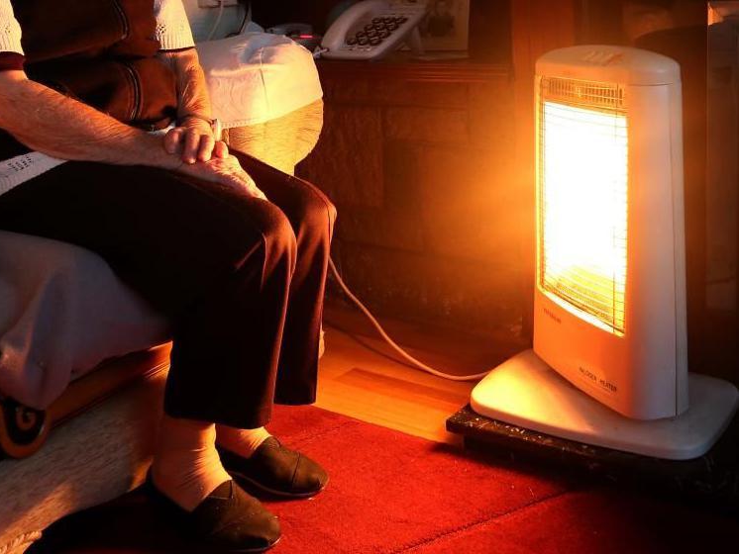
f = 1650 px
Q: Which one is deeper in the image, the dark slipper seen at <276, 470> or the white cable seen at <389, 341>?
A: the white cable
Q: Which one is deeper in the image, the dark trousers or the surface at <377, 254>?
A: the surface at <377, 254>
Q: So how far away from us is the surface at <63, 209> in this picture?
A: about 8 ft
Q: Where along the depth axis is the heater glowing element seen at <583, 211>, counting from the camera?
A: about 9 ft
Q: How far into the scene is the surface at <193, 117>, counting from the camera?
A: about 9 ft
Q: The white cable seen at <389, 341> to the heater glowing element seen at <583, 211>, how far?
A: about 2 ft
